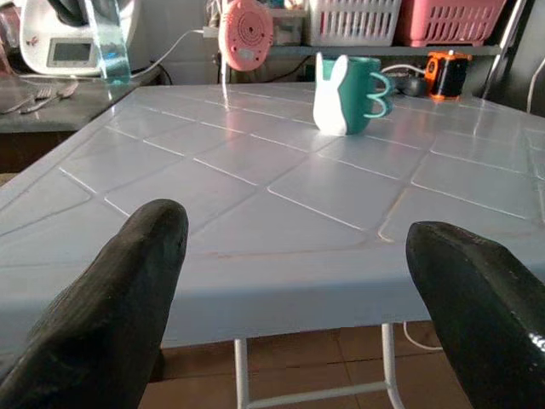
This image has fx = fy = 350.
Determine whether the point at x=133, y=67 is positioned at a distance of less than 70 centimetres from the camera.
No
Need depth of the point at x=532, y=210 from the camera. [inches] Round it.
11 inches
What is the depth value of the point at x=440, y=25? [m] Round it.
0.85 metres
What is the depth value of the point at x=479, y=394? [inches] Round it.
3 inches
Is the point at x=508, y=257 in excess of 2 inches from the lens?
Yes
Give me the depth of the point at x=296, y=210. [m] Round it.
0.27 metres
